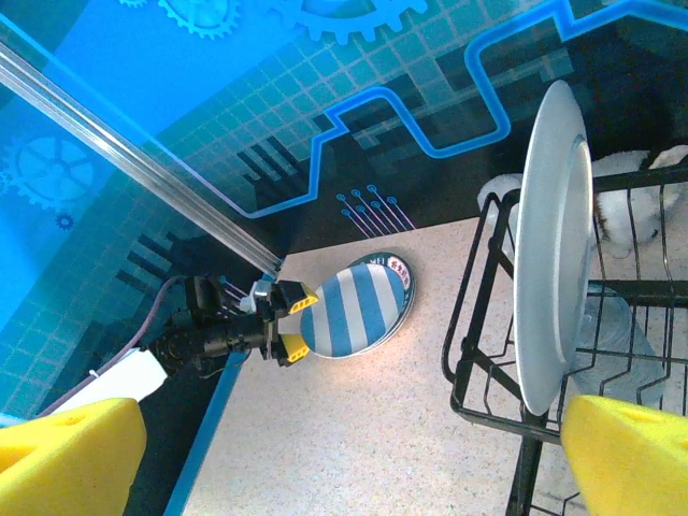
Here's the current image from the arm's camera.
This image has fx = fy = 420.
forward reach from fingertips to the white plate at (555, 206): 0.126 m
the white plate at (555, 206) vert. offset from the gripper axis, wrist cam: 0.007 m up
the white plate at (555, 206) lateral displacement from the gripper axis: 0.099 m to the right
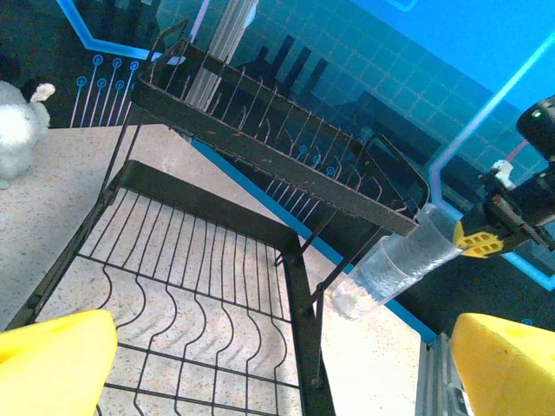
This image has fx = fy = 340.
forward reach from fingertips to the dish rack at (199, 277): 0.297 m
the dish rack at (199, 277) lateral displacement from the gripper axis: 0.113 m to the left
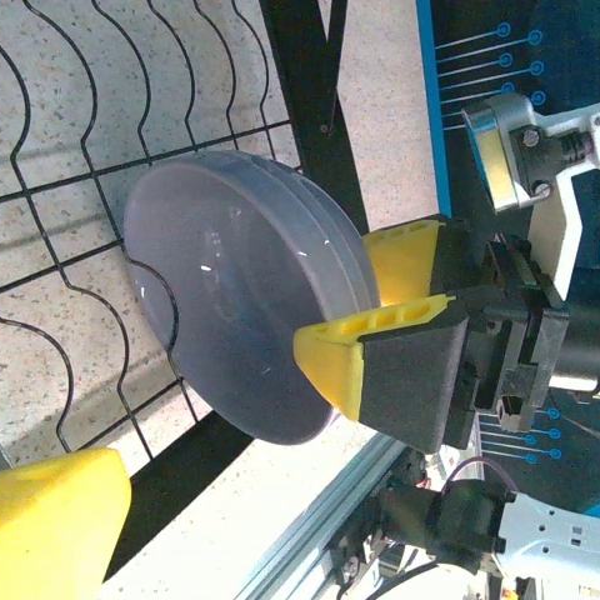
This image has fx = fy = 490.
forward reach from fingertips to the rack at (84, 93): 0.222 m
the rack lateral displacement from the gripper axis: 0.160 m to the left
